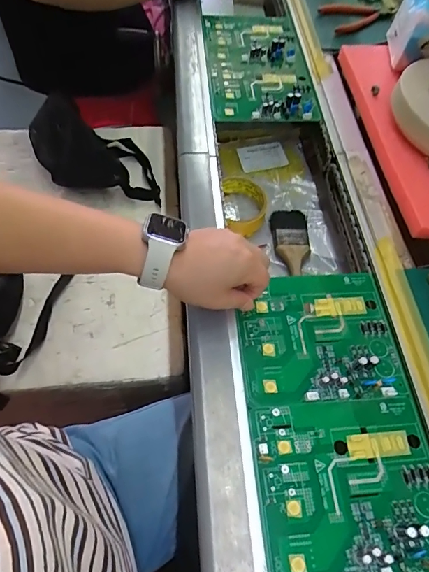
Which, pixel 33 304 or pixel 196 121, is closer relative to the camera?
pixel 196 121

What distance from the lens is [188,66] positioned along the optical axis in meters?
0.615

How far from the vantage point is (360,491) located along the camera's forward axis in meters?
0.340

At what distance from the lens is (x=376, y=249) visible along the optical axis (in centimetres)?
45.7

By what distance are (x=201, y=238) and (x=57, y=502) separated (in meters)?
0.230

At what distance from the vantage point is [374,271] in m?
0.451

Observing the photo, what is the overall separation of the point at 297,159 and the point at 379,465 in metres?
0.473

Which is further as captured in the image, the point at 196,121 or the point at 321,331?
the point at 196,121

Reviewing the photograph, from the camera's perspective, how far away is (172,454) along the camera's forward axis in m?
0.484

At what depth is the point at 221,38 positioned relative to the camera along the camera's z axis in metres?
0.666

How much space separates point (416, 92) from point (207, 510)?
527 mm

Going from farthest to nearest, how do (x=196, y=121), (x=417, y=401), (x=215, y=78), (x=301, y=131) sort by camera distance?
(x=301, y=131) > (x=215, y=78) > (x=196, y=121) > (x=417, y=401)

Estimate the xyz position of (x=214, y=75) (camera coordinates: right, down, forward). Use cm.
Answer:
(-0.1, -32.4, 61.4)

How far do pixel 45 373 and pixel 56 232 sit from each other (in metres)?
0.336

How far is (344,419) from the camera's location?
0.369 meters

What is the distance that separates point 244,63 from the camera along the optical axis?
2.103 feet

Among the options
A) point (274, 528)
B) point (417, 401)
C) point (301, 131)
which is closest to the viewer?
point (274, 528)

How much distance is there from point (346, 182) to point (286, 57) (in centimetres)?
27.8

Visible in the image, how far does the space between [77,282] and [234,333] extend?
0.378 metres

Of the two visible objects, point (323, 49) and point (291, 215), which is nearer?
point (291, 215)

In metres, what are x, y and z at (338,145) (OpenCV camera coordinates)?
(0.170, -0.192, 0.545)

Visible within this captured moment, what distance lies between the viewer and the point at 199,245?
344 mm

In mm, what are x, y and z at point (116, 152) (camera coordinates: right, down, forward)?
(-199, -270, 810)
